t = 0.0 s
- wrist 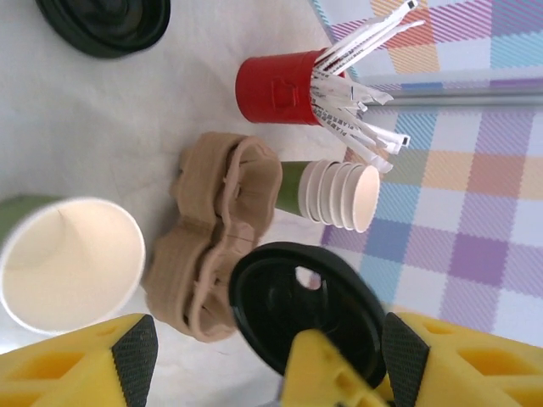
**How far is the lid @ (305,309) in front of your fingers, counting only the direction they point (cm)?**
7.1

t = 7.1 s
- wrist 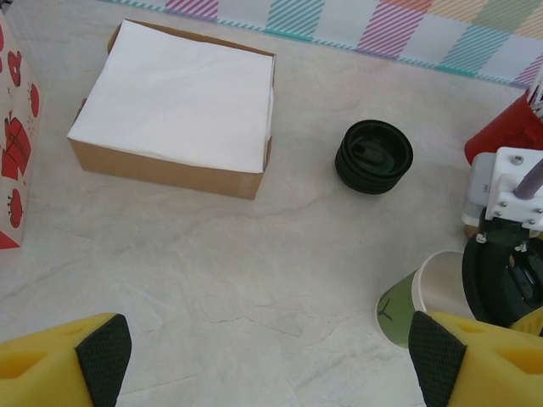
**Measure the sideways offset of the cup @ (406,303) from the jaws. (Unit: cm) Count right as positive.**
12.7

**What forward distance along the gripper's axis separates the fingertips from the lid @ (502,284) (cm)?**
12.9

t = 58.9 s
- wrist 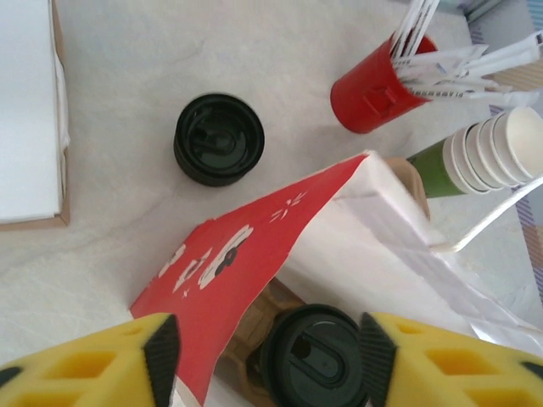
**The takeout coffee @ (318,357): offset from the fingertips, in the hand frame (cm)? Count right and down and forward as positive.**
3.8, 13.9, 10.4

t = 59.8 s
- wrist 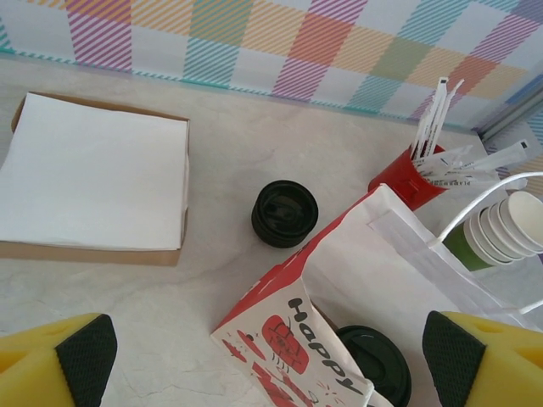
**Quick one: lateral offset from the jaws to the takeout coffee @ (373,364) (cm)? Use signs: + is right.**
10.2

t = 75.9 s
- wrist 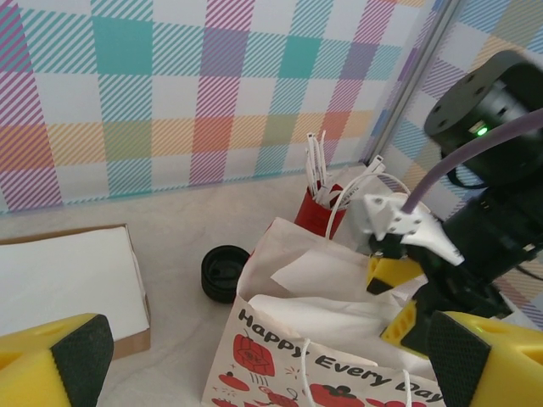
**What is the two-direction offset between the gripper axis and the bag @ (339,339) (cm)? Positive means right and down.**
6.7, 17.3

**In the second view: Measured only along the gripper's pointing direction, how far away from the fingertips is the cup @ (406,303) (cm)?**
16.3

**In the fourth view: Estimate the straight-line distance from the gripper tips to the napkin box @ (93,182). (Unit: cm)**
37.4

